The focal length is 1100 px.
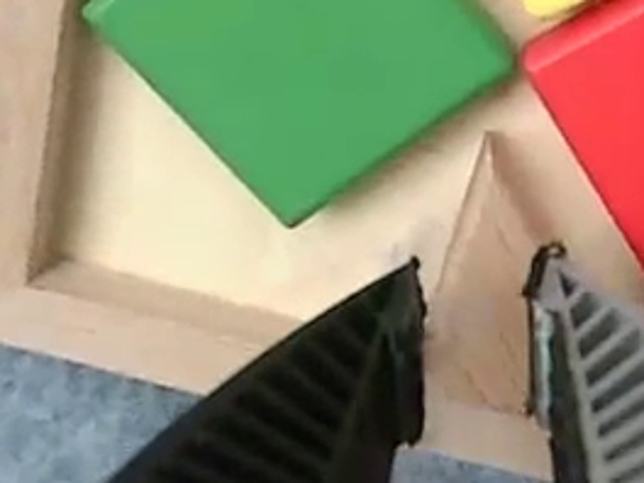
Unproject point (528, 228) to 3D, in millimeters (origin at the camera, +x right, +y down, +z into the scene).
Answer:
(25, -1, 134)

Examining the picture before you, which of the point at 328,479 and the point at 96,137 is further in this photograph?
the point at 96,137

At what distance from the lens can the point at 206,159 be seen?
0.468 feet

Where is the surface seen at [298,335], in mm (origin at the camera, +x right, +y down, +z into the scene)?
(-2, 10, 116)

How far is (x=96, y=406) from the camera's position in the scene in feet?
0.550

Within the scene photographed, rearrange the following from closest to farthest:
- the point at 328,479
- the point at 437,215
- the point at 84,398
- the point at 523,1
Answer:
the point at 328,479 < the point at 523,1 < the point at 437,215 < the point at 84,398

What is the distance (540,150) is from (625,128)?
1.4cm

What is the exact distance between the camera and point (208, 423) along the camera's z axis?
0.339 ft

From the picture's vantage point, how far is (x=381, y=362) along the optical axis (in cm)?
11.6

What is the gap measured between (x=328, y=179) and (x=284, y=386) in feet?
0.102

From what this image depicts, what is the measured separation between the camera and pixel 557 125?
126 mm

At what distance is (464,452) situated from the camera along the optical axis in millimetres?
154

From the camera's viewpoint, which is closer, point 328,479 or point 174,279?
point 328,479

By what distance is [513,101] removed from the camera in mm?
133

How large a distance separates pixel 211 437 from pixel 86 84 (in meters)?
0.057

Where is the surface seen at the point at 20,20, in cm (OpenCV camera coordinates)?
(-3.5, -2.6, 13.2)

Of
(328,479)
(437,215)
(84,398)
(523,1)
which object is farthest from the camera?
(84,398)

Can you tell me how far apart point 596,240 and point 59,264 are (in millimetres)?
70

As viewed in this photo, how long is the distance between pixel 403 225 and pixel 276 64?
0.096 feet

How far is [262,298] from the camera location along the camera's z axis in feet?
0.497

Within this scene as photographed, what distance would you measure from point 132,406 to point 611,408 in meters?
0.087

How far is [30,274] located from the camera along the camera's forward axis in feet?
0.488
